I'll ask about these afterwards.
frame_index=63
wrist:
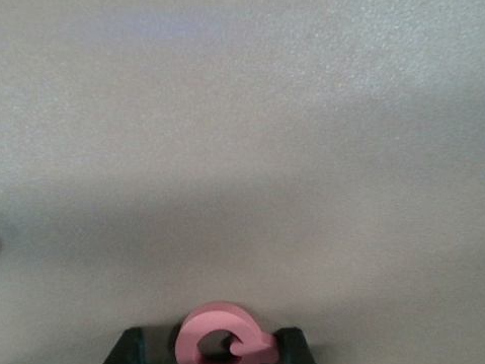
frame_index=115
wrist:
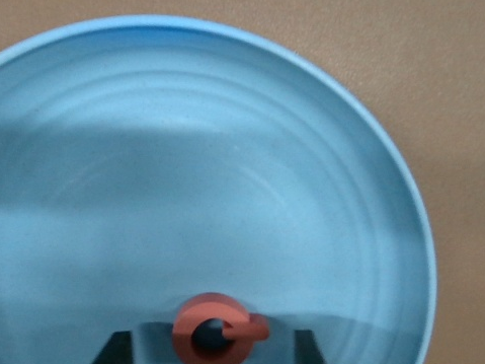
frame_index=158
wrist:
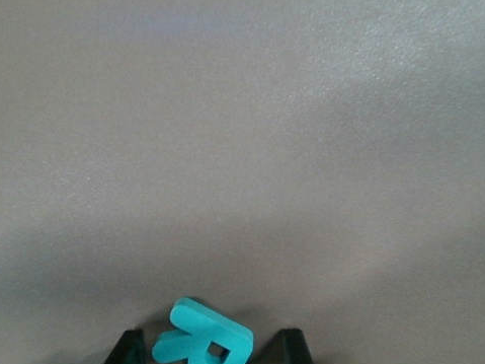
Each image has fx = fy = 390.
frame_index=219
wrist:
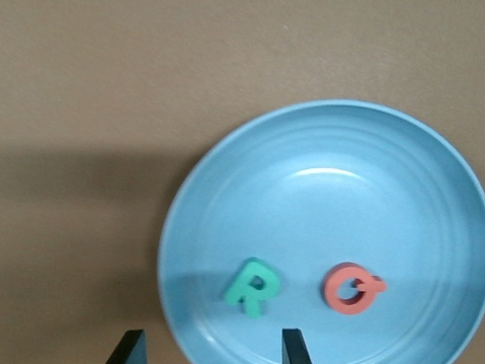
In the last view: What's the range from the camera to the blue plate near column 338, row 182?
Along the camera's viewing axis, the blue plate near column 338, row 182 is 0.24 meters out.

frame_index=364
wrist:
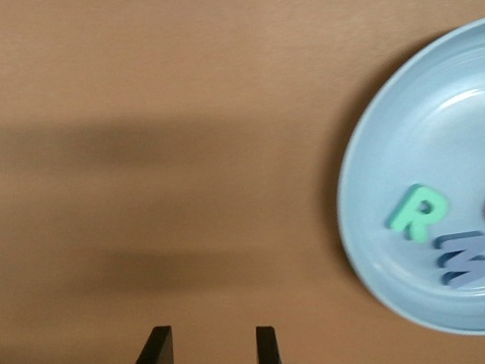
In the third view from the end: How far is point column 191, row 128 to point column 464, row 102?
Between point column 191, row 128 and point column 464, row 102, the distance is 0.10 meters.

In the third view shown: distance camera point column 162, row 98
Point column 162, row 98 appears at a camera distance of 0.15 meters.

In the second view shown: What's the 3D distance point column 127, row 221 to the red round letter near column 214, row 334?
Measured in 3D, the distance from point column 127, row 221 to the red round letter near column 214, row 334 is 0.06 meters.

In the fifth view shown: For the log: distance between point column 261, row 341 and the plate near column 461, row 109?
The distance of point column 261, row 341 from the plate near column 461, row 109 is about 0.19 meters.

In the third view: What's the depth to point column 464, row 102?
The distance from the camera to point column 464, row 102 comes out to 0.14 meters.

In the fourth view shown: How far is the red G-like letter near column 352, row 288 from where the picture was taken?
In camera coordinates, the red G-like letter near column 352, row 288 has a depth of 0.25 meters.

